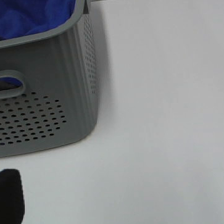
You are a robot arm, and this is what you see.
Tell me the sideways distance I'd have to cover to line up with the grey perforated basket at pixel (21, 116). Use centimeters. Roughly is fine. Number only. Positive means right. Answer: -14
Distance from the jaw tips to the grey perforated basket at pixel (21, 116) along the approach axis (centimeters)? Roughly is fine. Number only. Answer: 23
